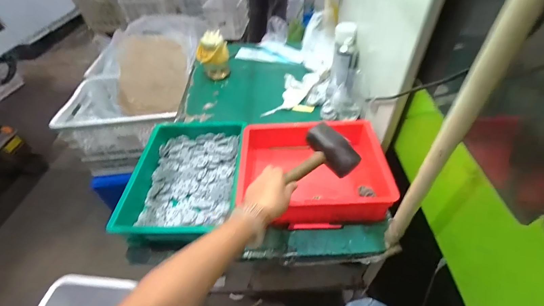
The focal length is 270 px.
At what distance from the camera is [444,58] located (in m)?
0.527

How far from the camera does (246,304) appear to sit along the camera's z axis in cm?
117.1

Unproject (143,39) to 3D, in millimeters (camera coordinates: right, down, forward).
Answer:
(-666, -587, 1384)

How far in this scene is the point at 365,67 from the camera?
834 mm

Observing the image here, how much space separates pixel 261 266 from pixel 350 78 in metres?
0.689

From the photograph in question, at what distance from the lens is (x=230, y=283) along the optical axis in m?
0.790

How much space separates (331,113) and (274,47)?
21.75 inches

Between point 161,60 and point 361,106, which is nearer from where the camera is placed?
point 361,106

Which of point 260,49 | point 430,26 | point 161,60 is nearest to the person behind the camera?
point 430,26

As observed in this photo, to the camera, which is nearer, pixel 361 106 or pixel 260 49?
pixel 361 106

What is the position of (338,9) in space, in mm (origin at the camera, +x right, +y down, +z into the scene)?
(297, -637, 1186)

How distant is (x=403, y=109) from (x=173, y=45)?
1261mm

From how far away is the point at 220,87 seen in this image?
108.4 cm

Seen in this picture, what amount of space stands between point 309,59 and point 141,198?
0.862 metres

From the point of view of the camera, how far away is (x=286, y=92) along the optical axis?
0.993 meters

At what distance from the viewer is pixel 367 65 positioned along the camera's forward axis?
82.2 cm

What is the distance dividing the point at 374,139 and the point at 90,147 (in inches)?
46.14

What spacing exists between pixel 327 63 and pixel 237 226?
89.8 centimetres

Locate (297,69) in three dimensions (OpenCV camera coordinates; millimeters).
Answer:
(110, -353, 1133)

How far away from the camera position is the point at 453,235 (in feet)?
1.604

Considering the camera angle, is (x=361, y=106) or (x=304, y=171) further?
(x=361, y=106)

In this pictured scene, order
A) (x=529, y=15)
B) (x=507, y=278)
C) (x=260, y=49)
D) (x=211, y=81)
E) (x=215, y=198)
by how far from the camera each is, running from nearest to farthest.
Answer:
1. (x=529, y=15)
2. (x=507, y=278)
3. (x=215, y=198)
4. (x=211, y=81)
5. (x=260, y=49)

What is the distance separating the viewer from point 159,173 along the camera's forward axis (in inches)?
28.16
